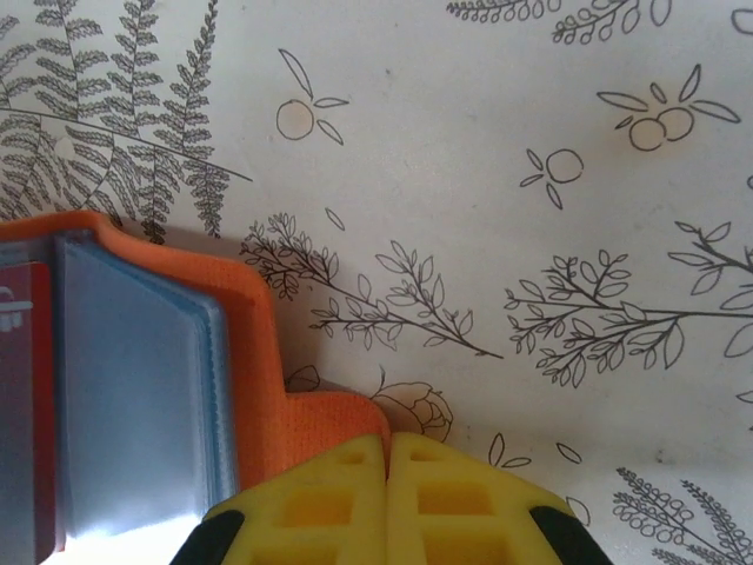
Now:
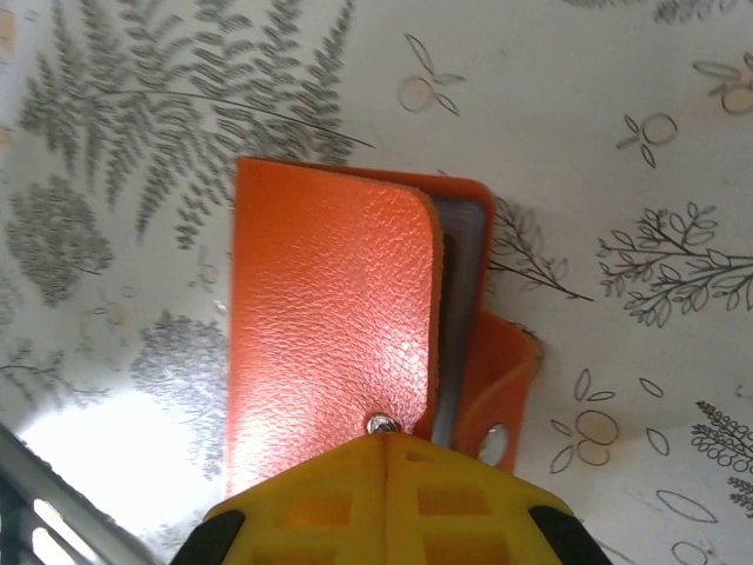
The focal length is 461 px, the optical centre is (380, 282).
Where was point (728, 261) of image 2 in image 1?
[644, 315]
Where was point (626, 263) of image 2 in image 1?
[536, 316]
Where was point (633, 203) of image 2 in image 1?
[540, 249]
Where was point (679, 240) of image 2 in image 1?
[591, 292]
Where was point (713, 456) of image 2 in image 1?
[636, 526]
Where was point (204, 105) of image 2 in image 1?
[55, 126]
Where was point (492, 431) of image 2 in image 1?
hidden
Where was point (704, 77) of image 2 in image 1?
[609, 107]
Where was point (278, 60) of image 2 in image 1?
[137, 76]
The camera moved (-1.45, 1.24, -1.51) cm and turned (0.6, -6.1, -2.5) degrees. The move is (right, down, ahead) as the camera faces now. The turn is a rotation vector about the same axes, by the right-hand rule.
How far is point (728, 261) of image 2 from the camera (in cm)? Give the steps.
Match in image 1: (644, 315)
Lens distortion: small
With the camera's turn undone = (644, 315) rotated by (-0.6, 6.1, 2.5) degrees = (712, 336)
Shift in y = 336 − 261 = 75 px
Pixels from centre = 336 − 282 = 54 px
Depth = (focal length × move down − pixels from centre × move ahead) / shift = (461 × 1.24 − 54 × (-1.51)) / 75 = (571.64 − (-81.54)) / 75 = 653.18 / 75 = 8.7 cm
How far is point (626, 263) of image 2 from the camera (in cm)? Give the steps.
Match in image 1: (536, 316)
Lens distortion: small
With the camera's turn undone = (536, 316) rotated by (-0.6, 6.1, 2.5) degrees = (591, 331)
Shift in y = 331 − 263 = 68 px
Pixels from centre = 331 − 282 = 49 px
Depth = (focal length × move down − pixels from centre × move ahead) / shift = (461 × 1.24 − 49 × (-1.51)) / 68 = (571.64 − (-73.99)) / 68 = 645.63 / 68 = 9.5 cm
